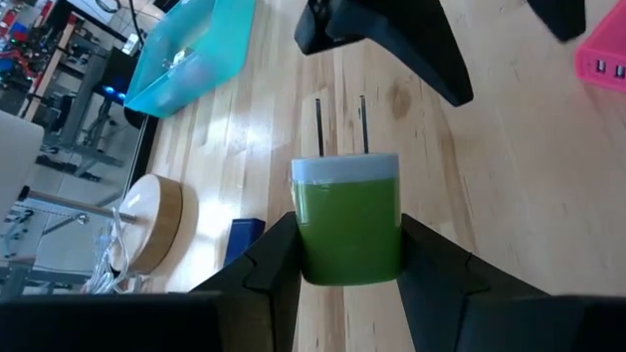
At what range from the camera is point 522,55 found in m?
0.215

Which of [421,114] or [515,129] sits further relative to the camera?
[421,114]

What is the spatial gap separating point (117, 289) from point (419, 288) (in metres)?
0.461

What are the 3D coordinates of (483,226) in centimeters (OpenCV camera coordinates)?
(10.4, 3.1, 19.4)

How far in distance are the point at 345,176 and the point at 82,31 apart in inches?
187.38

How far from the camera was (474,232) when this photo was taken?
19.6 cm

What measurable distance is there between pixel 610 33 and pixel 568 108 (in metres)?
0.042

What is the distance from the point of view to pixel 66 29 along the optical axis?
341.9 cm

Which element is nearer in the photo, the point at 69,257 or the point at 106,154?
the point at 69,257

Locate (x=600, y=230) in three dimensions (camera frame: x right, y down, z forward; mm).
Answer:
(144, 27, 158)

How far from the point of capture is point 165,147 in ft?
1.817

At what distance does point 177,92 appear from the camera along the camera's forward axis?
1.709 ft

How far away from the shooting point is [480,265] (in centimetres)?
6.9

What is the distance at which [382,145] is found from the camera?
10.39 inches

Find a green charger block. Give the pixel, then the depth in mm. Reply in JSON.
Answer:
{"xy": [349, 230], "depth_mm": 82}

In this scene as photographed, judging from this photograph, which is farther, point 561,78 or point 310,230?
point 561,78

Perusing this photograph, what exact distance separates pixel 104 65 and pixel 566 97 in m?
4.274

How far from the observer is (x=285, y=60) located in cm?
40.6
